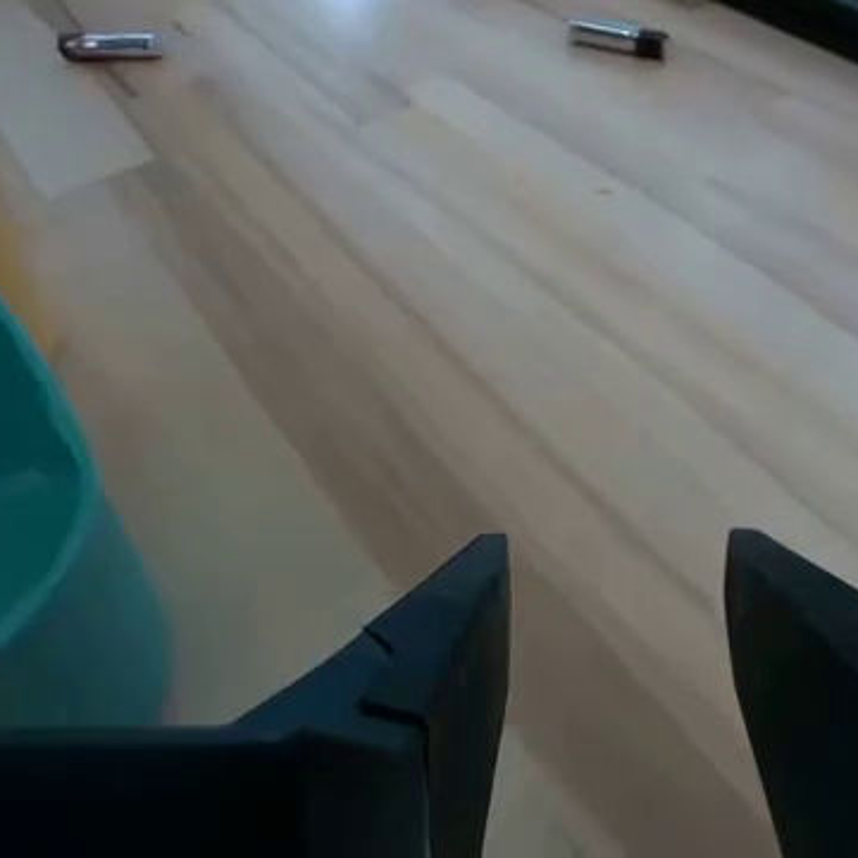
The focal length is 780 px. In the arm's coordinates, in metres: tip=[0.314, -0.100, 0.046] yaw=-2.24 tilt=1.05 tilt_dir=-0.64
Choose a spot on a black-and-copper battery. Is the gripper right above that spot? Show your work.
Black-and-copper battery: at (644, 44)
Going straight down, the gripper lands at: (599, 718)
Offset right in the image ~ 0.033 m
Offset up in the image ~ 0.276 m
Image right, in the arm's axes = (cos(yaw), sin(yaw)) = (cos(-2.24), sin(-2.24)) = (-0.620, -0.784)
Image up, in the arm's axes = (-sin(yaw), cos(yaw)) = (0.784, -0.620)
Move = offset right * image right + offset up * image up = 0.033 * (-0.620, -0.784) + 0.276 * (0.784, -0.620) = (0.196, -0.197) m
Target = tip + move = (0.314, -0.100) + (0.196, -0.197) = (0.510, -0.297) m
Distance to move = sqrt(0.196**2 + (-0.197)**2) = 0.278 m
Lined up (within 0.02 m)? 0.278 >= 0.02, so no
